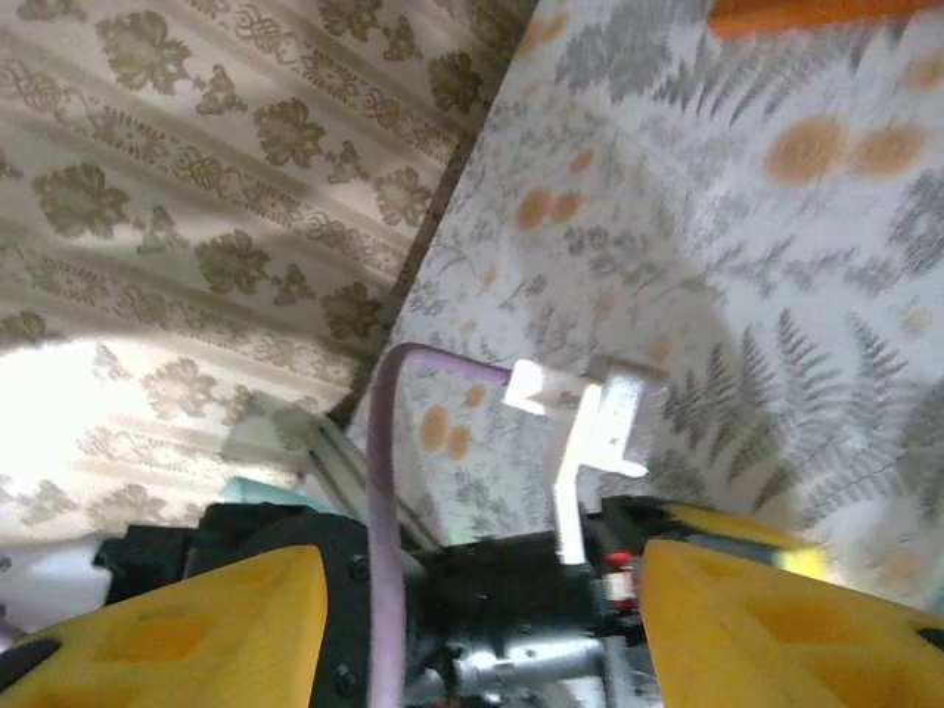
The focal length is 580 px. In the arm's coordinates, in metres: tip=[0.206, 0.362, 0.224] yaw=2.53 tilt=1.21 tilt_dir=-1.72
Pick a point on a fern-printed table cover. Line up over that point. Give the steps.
Fern-printed table cover: pixel (702, 207)
Where the gripper would land: (923, 642)
Gap right in the image ≈ -0.026 m
Gap up in the image ≈ 0.238 m
Image right, in the arm's axes = (cos(yaw), sin(yaw)) = (cos(2.53), sin(2.53)) = (-0.819, 0.574)
Image up, in the arm's axes = (-sin(yaw), cos(yaw)) = (-0.574, -0.819)
Move = gap right × image right + gap up × image up = -0.026 × (-0.819, 0.574) + 0.238 × (-0.574, -0.819) = (-0.115, -0.210) m
Goal = tip + move = (0.206, 0.362) + (-0.115, -0.210) = (0.091, 0.152) m
Distance to move = √((-0.115)² + (-0.210)²) = 0.239 m
Lined up before the move (within 0.02 m)? 0.239 ≥ 0.02, so no
